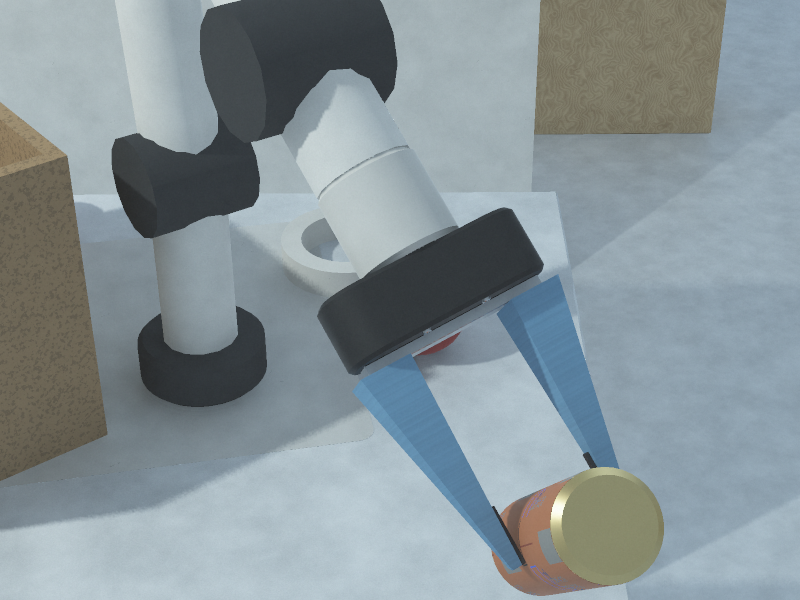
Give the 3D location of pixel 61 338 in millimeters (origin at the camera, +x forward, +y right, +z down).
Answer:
(991, -223, 25)

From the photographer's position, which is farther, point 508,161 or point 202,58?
point 508,161

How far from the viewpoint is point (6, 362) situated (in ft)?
3.190

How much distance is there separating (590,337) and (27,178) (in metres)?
1.959

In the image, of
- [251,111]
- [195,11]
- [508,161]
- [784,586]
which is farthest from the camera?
[784,586]

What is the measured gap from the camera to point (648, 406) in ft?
8.565

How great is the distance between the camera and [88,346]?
1.008 metres

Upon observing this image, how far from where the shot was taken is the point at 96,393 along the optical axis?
3.380ft

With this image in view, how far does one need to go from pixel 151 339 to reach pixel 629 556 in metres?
0.510

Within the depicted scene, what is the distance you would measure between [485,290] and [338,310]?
0.072 metres

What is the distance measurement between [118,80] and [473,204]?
1.730 feet

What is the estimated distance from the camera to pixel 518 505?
2.503 feet

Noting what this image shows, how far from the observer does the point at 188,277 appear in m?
1.037

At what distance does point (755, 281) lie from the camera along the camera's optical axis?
9.656 ft

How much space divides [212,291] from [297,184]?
0.693 meters

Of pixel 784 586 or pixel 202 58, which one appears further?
pixel 784 586

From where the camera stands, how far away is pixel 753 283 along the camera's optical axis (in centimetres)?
293.7

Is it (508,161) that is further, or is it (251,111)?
(508,161)

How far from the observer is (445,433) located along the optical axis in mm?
729

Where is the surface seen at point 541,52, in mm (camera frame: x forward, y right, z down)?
(3357, 316, -552)

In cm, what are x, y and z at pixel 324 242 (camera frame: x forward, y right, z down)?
(126.7, -6.4, -4.8)

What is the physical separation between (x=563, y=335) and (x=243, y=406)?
388 mm

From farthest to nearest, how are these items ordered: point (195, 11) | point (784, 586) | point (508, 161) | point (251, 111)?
point (784, 586) > point (508, 161) > point (195, 11) > point (251, 111)
